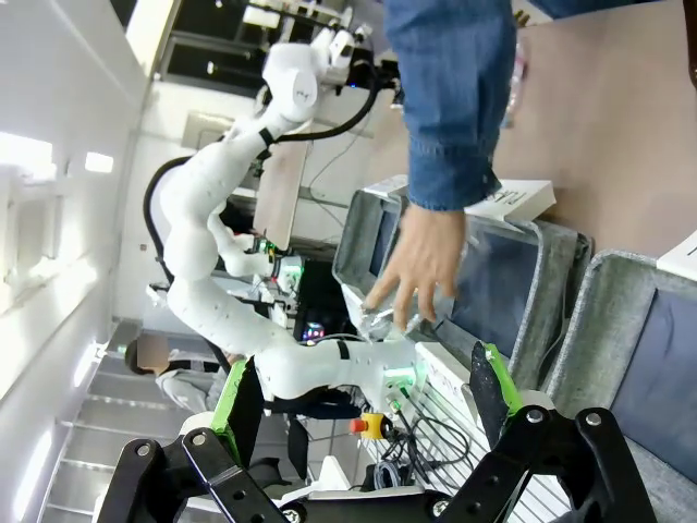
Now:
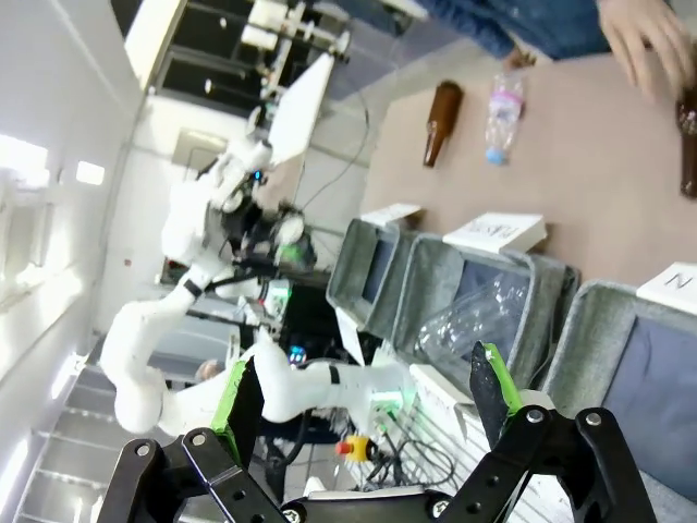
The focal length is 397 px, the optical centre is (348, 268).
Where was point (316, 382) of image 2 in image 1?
[326, 360]
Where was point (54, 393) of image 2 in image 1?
[77, 382]
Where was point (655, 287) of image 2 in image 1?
[676, 258]
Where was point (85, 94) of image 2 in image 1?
[87, 84]
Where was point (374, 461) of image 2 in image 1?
[388, 439]
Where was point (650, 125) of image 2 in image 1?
[663, 79]
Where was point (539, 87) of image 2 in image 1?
[541, 47]
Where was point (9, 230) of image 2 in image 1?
[19, 226]
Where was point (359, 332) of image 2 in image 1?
[366, 309]
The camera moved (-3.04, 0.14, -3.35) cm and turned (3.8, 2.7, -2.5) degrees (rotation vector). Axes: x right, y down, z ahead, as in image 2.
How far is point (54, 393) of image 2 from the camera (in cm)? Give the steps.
Same point in image 1: (77, 382)
Lens distortion: too large to triangulate
Depth by eye ~ 302.9 cm
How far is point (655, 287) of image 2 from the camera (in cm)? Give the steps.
Same point in image 1: (676, 258)
Lens distortion: too large to triangulate
Depth by eye ~ 30.0 cm
